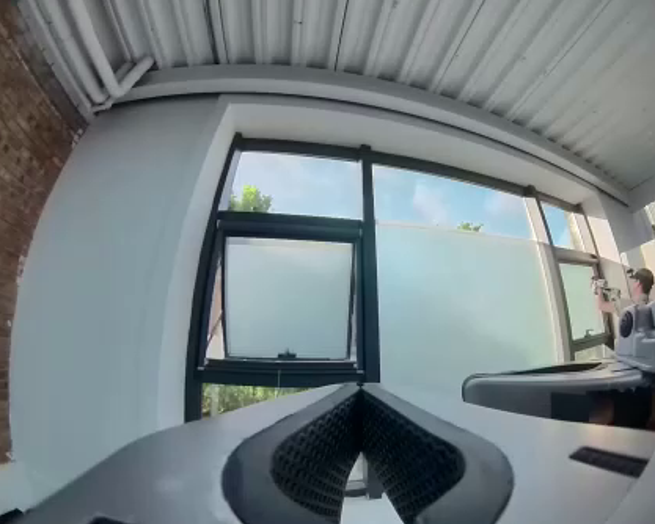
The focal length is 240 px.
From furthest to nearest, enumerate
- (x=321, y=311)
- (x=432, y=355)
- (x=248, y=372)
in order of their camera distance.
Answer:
1. (x=321, y=311)
2. (x=432, y=355)
3. (x=248, y=372)

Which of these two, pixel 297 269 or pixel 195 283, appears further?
pixel 297 269

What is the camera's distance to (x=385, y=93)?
133.9 centimetres

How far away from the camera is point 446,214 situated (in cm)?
163.7

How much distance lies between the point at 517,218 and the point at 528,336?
1.05 m

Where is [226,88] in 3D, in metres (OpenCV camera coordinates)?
(-0.668, -1.114, 1.304)

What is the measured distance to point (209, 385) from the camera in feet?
3.80

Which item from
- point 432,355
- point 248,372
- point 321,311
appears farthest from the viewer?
point 321,311

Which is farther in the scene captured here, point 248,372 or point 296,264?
point 296,264

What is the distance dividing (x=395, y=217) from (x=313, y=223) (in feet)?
1.91

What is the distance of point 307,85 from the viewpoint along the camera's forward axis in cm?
130.5

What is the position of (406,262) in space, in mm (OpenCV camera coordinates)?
(502, 4, 1463)

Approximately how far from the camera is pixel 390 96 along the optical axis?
1337mm

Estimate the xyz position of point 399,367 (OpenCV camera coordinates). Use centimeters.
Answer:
(40.4, 60.9, 124.0)

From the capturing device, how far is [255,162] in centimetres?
161.6

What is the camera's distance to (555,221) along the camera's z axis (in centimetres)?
174.6

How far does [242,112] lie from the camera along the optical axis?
1.39 metres

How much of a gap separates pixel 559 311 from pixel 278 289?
2.22 metres

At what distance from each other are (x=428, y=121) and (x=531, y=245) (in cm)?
139.8

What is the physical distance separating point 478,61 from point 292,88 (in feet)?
4.12

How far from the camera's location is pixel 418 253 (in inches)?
58.87

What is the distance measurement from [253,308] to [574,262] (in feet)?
9.29

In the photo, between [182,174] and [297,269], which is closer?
[182,174]
